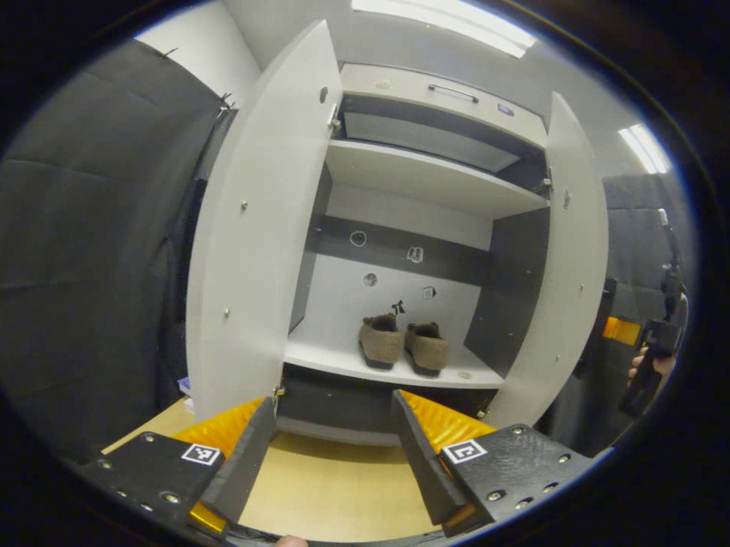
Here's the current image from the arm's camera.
Query: What's the depth of the shoe cabinet near (423, 182) in this frame?
[A] 77.3 centimetres [B] 53.3 centimetres
Result: [B]
Query: Give the depth of the spot at pixel (147, 220) relative to the camera.
[A] 45.6 centimetres [B] 64.6 centimetres [C] 32.2 centimetres [D] 91.6 centimetres
Result: [B]
Query: What's the additional depth of the spot at pixel (163, 178) compared with the spot at pixel (523, 365)?
[A] 67.3 centimetres [B] 42.9 centimetres [C] 27.3 centimetres
Result: [C]
Query: Which has the larger distance to the camera, the spot at pixel (153, 308) or the spot at pixel (203, 371)?
[A] the spot at pixel (203, 371) [B] the spot at pixel (153, 308)
Result: [B]
Query: Please report the distance between the lens and the spot at pixel (360, 152).
[A] 73.4 centimetres [B] 42.6 centimetres [C] 126.6 centimetres
Result: [B]
Query: Estimate the distance from the camera to the spot at pixel (456, 214).
[A] 68.5 centimetres [B] 125.1 centimetres
Result: [A]
Query: What's the straight distance from the spot at pixel (163, 178) over to the shoe cabinet near (423, 182)?
[A] 59.0 centimetres [B] 100.5 centimetres
Result: [B]
